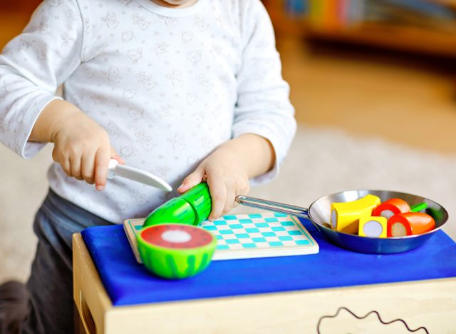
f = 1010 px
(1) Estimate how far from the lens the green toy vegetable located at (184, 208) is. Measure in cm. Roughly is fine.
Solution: approx. 91 cm
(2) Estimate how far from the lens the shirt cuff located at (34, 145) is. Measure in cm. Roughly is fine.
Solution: approx. 100 cm
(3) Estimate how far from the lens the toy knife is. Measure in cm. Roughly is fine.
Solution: approx. 89 cm
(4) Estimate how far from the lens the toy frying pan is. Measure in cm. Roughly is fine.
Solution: approx. 90 cm
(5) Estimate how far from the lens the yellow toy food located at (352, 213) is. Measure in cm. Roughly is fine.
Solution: approx. 93 cm
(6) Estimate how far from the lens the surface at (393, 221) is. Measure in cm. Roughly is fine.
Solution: approx. 92 cm
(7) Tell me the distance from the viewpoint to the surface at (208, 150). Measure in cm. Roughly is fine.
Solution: approx. 105 cm
